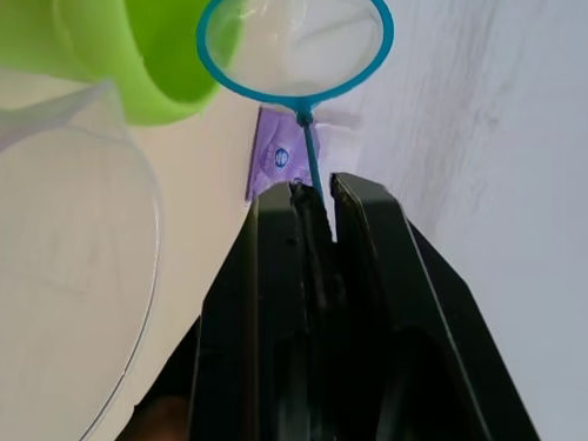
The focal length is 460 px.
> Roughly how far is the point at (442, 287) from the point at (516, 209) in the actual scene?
The distance from the point at (442, 287) to the point at (516, 209) is 0.650 m.
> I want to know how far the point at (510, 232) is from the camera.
The camera sees the point at (510, 232) at a depth of 0.657 m.
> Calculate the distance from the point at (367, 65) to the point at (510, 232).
The point at (510, 232) lies at a distance from the point at (367, 65) of about 0.560 m.
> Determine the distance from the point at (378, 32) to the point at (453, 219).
The vector from the point at (378, 32) to the point at (453, 219) has a length of 0.537 m.
